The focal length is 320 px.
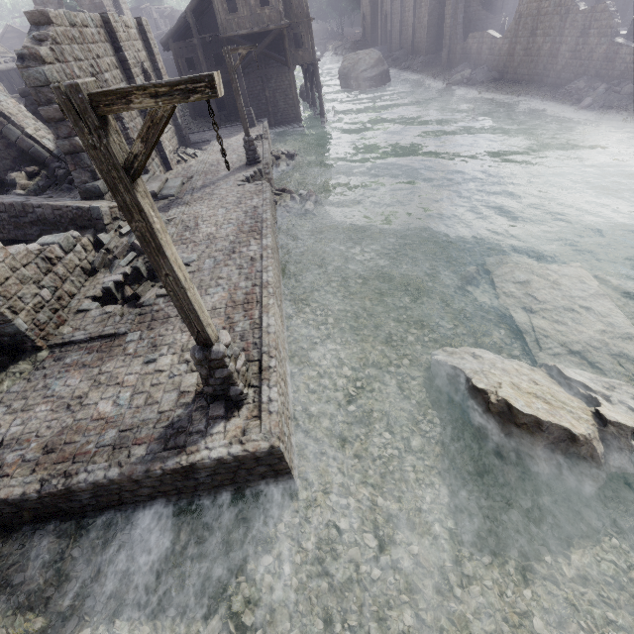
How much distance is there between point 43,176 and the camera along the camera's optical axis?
16.3 metres

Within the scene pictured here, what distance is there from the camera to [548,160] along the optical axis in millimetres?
17656

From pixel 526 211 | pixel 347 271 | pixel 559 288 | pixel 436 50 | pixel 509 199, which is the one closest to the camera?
pixel 559 288

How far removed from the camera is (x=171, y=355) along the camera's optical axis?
702 centimetres

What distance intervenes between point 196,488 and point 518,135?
26836 mm

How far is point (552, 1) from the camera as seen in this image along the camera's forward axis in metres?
23.9

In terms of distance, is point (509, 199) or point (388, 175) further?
point (388, 175)

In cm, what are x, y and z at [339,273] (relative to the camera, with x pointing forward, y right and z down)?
(1164, 82, -158)

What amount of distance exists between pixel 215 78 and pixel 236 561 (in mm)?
6794

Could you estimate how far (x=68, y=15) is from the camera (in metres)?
11.6

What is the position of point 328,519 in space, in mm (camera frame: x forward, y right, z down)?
(5793, 208, 3702)

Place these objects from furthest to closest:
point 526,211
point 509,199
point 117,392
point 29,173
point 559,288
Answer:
point 29,173
point 509,199
point 526,211
point 559,288
point 117,392

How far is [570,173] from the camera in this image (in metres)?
16.1

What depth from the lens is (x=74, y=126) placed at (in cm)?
313

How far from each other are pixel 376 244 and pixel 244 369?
29.6ft

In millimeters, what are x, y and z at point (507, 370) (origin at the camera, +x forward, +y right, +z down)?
(6941, 4176, 1182)

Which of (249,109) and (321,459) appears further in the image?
(249,109)

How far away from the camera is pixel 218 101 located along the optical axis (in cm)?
3400

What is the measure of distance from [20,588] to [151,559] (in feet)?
6.43

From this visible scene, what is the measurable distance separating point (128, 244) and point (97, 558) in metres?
8.99

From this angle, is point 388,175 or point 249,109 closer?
point 388,175

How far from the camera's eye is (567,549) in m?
5.27

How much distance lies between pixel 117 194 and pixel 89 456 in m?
4.54
